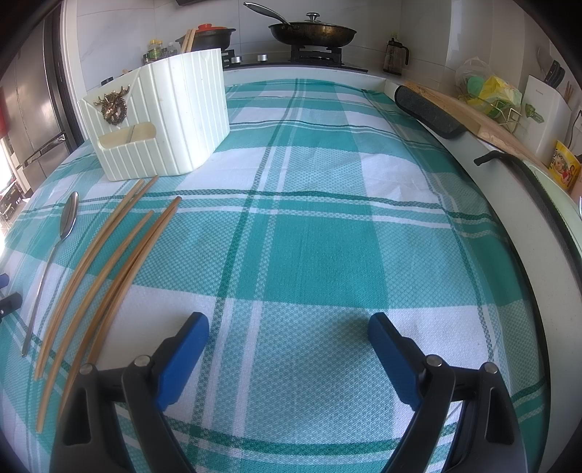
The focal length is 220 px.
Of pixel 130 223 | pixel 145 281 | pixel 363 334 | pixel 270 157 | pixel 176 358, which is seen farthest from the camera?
pixel 270 157

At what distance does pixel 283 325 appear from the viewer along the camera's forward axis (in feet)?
0.376

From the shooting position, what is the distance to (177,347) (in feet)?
0.247

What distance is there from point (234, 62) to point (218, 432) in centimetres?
85.1

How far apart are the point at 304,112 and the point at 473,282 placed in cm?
33.5

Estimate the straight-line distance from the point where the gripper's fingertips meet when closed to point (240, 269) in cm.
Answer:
4.0

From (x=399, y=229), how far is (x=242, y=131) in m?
0.235

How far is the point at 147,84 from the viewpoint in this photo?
123mm

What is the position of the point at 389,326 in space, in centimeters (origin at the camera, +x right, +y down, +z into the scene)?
(4.6, 3.4, 9.0)

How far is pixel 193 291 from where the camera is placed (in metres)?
0.127

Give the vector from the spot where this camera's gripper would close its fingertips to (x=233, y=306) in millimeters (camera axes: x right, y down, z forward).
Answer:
(-32, -6, -8)

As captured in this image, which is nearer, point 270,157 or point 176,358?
point 176,358

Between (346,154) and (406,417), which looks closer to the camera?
(406,417)

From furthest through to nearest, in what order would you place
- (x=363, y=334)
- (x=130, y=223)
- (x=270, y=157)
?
(x=270, y=157) → (x=130, y=223) → (x=363, y=334)

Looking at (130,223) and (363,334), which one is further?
(130,223)

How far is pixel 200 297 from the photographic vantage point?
125mm

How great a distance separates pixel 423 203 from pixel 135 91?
0.284 meters

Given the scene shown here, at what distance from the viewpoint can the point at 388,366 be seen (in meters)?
0.080

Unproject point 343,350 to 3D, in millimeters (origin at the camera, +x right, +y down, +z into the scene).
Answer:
(29, 51, 105)

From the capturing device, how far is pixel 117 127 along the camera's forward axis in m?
0.154

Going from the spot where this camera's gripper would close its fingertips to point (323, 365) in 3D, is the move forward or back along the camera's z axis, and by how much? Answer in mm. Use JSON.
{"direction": "back", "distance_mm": 29}

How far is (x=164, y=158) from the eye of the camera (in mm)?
189

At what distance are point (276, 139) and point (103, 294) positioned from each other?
239 millimetres

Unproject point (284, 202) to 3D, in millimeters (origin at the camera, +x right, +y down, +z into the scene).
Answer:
(-2, -39, 174)

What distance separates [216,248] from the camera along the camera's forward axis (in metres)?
0.147

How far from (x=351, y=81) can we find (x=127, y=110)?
0.560m

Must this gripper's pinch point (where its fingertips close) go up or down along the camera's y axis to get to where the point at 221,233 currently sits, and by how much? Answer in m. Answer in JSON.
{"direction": "up", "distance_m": 0.050}
